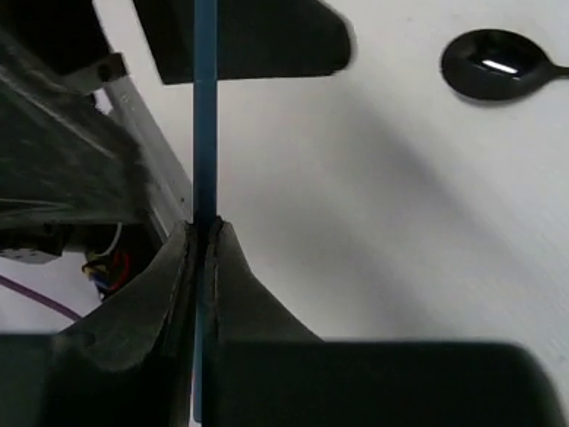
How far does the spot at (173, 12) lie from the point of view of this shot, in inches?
6.9 inches
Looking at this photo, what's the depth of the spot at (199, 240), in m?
0.129 metres
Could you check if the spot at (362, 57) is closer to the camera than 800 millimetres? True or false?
True
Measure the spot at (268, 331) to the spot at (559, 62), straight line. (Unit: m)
0.279 metres
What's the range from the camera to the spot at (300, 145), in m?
0.409 metres
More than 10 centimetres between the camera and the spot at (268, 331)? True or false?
False
